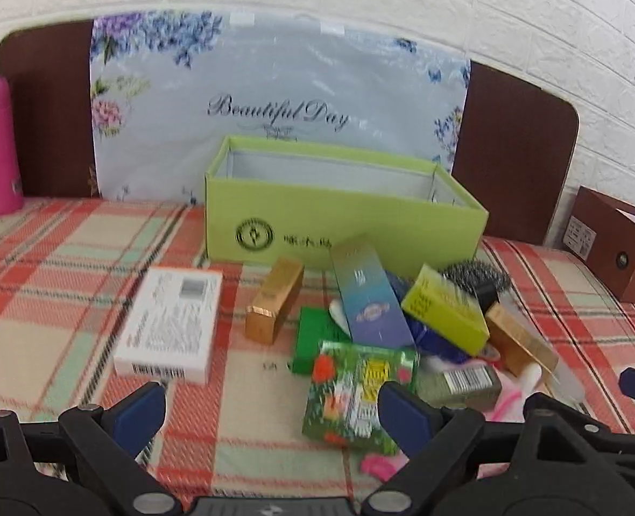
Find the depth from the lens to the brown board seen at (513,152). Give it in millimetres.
Approximately 520 mm.

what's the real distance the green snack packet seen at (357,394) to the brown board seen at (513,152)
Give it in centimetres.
approx 46.2 cm

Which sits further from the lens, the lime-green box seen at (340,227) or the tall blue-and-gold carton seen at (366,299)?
The lime-green box is further.

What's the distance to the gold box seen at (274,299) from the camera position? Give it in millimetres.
I'd say 304 mm.

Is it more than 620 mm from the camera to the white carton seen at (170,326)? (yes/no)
No.

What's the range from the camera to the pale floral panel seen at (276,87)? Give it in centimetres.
Around 45.5 cm.

